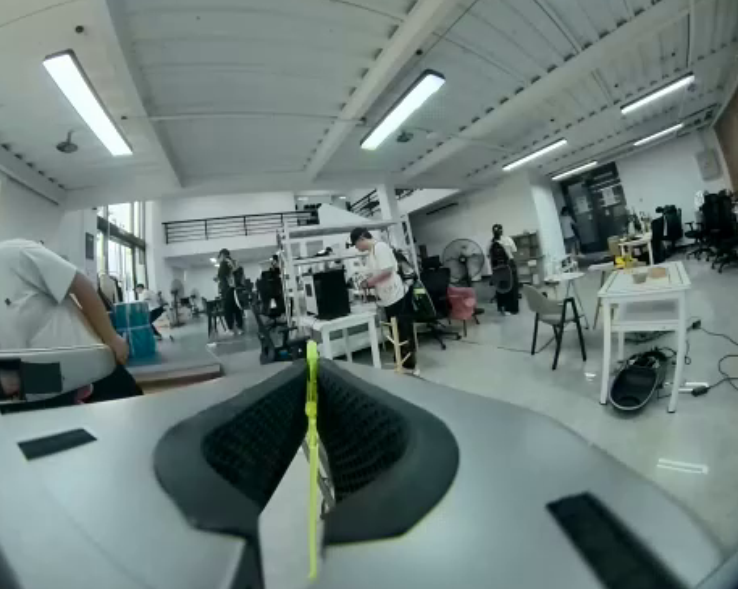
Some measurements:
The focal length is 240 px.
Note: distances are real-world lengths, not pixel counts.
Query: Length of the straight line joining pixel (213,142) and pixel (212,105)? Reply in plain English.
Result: About 0.66 m, straight-line.
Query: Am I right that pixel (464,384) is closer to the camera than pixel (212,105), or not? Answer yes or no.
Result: no
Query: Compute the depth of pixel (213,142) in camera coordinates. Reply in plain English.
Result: The camera is 2.03 m from pixel (213,142).
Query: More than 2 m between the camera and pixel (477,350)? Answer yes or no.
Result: yes
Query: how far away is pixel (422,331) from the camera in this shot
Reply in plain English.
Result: 3.90 m or so.
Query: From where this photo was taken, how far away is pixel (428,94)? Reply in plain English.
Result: Close to 1.60 m.
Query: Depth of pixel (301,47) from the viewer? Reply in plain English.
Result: 1.18 m, roughly.
